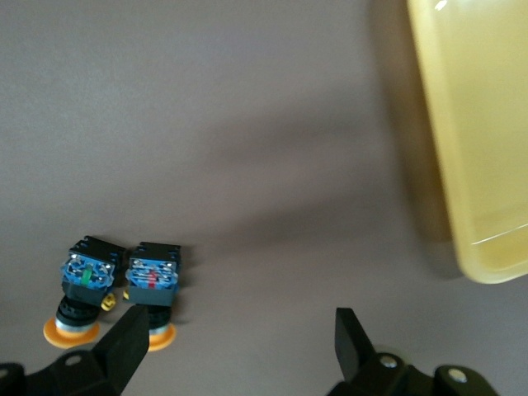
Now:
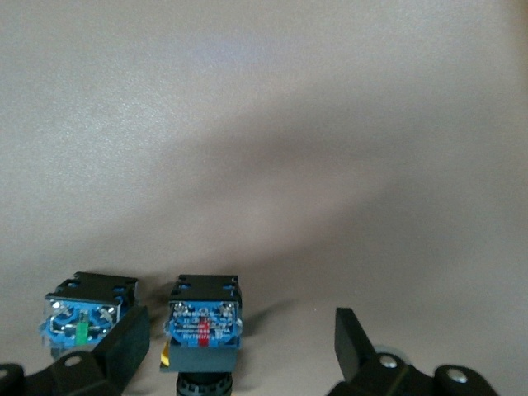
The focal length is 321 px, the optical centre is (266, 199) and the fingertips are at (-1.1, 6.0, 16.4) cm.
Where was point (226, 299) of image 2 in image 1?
[169, 260]
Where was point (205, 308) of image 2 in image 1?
[153, 264]
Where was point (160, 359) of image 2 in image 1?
[123, 294]
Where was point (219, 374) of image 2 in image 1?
[161, 307]
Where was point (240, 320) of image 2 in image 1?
[176, 274]
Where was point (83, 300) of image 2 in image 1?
[91, 257]
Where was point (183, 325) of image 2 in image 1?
[139, 274]
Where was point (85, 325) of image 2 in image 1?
[89, 272]
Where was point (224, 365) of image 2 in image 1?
[164, 302]
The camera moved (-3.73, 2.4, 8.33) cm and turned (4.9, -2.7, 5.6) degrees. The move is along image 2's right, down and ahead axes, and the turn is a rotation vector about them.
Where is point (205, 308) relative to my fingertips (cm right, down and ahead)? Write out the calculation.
Match in image 1: (153, 264)
Lens distortion: small
Corrected for the turn = (153, 264) rotated by (-4.9, 2.7, -5.6) degrees = (176, 302)
Shift in x = 176 - 205 = -29 px
Pixels from centre = 176 - 266 = -90 px
Depth = (focal length × move right - pixels from centre × move ahead) / shift = (321 × (-3.73) - (-90) × 8.33) / (-29) = (-1197.33 - (-749.7)) / (-29) = -447.63 / (-29) = 15.4 cm
Right of the camera = (x - centre x) × depth / focal length = (205 - 266) × 15.4 / 321 = -2.9 cm
Down from the camera = (y - centre y) × depth / focal length = (308 - 199) × 15.4 / 321 = 5.2 cm
Offset = (right, down, depth) - fingertips = (-2.9, 5.2, 15.4) - (-1.1, 6.0, 16.4) = (-1.8, -0.8, -1.0) cm
Between the fingers? yes
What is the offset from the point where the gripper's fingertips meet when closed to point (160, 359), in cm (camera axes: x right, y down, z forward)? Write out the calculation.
Match in image 1: (123, 294)
Lens distortion: small, but the point shifts too little to triangulate reliably
Depth ≈ 18.4 cm
Right of the camera = (x - centre x) × depth / focal length = (160 - 266) × 18.4 / 321 = -6.1 cm
Down from the camera = (y - centre y) × depth / focal length = (359 - 199) × 18.4 / 321 = 9.2 cm
Offset = (right, down, depth) - fingertips = (-6.1, 9.2, 18.4) - (-1.1, 6.0, 16.4) = (-5.0, 3.2, 2.0) cm
Between the fingers? no
